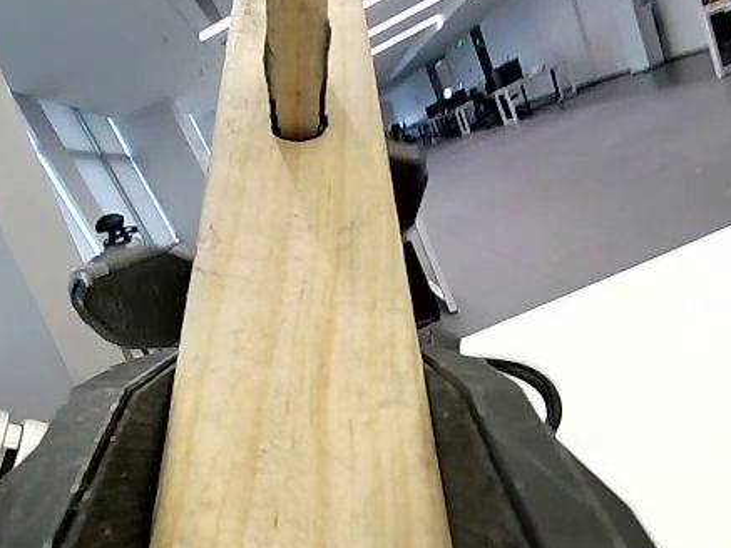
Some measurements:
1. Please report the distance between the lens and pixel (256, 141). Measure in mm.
107 millimetres
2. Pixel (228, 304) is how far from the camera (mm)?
85 millimetres
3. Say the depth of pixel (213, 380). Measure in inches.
3.0 inches
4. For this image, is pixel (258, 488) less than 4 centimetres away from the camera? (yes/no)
no
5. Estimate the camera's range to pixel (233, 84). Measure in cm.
11.7 centimetres
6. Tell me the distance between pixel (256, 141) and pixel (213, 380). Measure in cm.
5.3 centimetres
